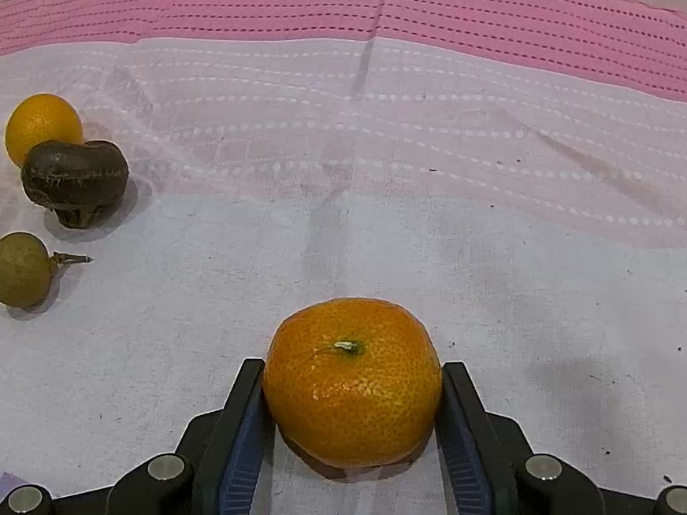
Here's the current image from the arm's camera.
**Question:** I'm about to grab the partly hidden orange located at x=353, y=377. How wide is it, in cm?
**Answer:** 4.0

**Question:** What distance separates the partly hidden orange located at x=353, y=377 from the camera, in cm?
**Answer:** 9.7

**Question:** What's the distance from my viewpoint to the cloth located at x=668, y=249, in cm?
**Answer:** 15.6

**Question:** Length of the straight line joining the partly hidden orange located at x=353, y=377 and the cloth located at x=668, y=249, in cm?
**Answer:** 13.6

